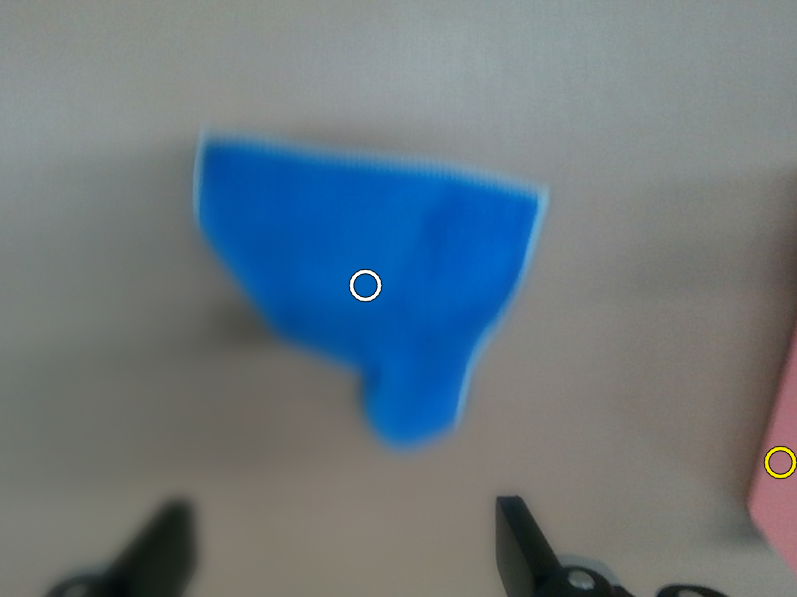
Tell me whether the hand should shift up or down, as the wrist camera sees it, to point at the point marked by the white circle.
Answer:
Up.
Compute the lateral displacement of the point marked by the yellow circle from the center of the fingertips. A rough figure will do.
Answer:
323 mm right.
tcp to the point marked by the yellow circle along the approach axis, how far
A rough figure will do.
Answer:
219 mm.
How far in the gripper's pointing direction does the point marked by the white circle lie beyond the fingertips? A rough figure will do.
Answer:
207 mm.
